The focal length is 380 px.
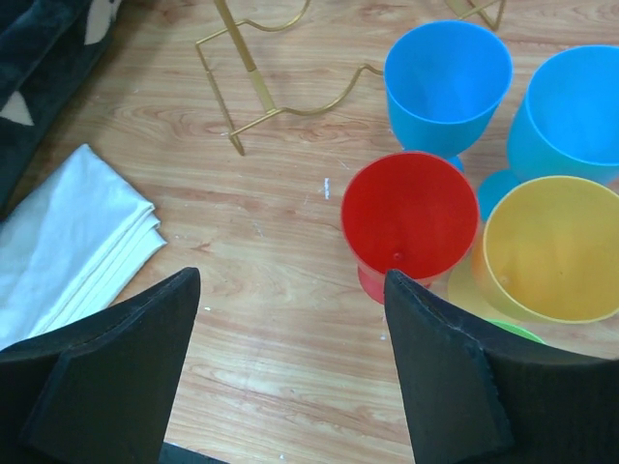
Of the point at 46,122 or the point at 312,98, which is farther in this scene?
the point at 46,122

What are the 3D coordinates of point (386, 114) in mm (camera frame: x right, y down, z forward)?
(93, -135, 440)

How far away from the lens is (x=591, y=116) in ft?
0.904

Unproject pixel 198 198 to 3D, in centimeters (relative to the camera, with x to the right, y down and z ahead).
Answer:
(-13.1, -3.7, 45.5)

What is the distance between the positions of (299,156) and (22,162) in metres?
0.366

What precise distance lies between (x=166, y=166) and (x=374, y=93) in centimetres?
27.5

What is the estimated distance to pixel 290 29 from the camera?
1.668 feet

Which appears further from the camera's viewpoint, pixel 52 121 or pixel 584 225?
pixel 52 121

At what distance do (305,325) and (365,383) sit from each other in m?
0.080

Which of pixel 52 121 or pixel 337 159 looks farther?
pixel 52 121

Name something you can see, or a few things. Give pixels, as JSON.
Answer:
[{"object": "red glass", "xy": [411, 217]}]

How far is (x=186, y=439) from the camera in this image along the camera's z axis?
373 mm

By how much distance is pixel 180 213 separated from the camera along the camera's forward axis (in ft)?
1.491

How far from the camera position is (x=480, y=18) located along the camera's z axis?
45.5 centimetres

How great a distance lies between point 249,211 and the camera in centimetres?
43.7

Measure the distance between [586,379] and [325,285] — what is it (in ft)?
1.152

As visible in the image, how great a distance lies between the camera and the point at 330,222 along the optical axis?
1.353 feet

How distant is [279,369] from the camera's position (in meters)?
0.376
